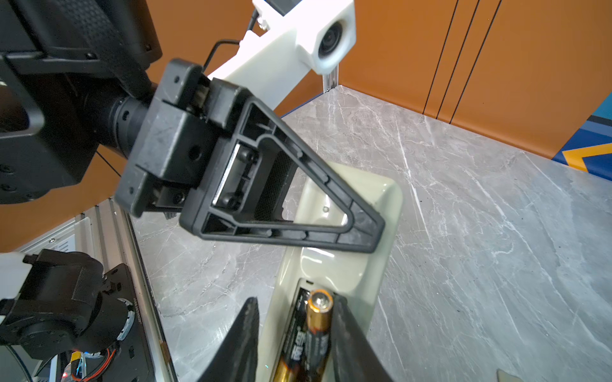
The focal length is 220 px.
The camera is 33.8 cm above the work surface.
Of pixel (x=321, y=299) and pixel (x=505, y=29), pixel (x=505, y=29) is lower.
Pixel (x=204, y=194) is 27.1 cm above the work surface.
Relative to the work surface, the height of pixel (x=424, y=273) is 0.0 cm.
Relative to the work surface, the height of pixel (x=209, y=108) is 29.7 cm.
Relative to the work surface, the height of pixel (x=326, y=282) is 23.5 cm.
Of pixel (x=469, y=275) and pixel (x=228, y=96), pixel (x=228, y=96) is higher.
